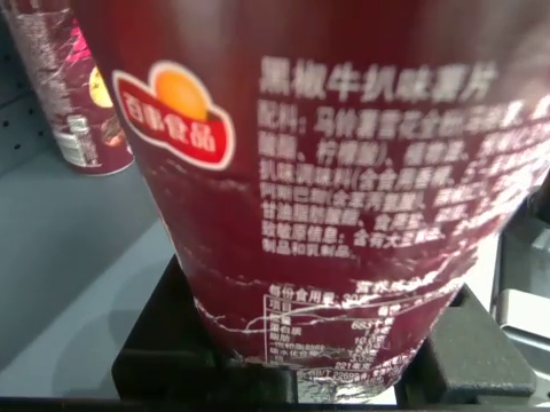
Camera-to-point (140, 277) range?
10.4 inches
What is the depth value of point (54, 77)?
10.6 inches
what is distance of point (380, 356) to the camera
2.5 inches
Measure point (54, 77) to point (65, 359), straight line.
7.7 inches
